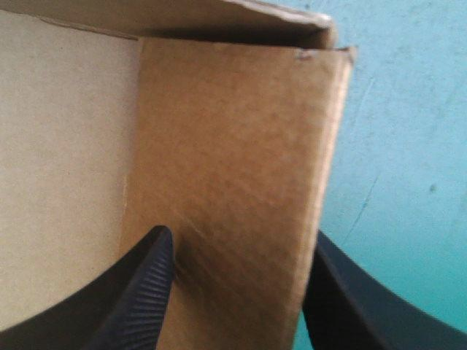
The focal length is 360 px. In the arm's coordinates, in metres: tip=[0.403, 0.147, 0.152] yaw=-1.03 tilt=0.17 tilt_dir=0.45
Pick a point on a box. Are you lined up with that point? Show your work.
Box: at (140, 79)
Where the gripper would land: (236, 252)
Gap right in the image ≈ -0.044 m
Gap up in the image ≈ 0.058 m
Image right, in the arm's axes = (cos(yaw), sin(yaw)) = (cos(-1.03), sin(-1.03)) = (0.515, -0.857)
Image up, in the arm's axes = (-sin(yaw), cos(yaw)) = (0.857, 0.515)
Move = gap right · image right + gap up · image up = -0.044 · (0.515, -0.857) + 0.058 · (0.857, 0.515) = (0.027, 0.068) m
Goal = tip + move = (0.403, 0.147) + (0.027, 0.068) = (0.430, 0.215) m
Distance to move = √(0.027² + 0.068²) = 0.073 m
Lined up (within 0.02 m)? 0.073 ≥ 0.02, so no
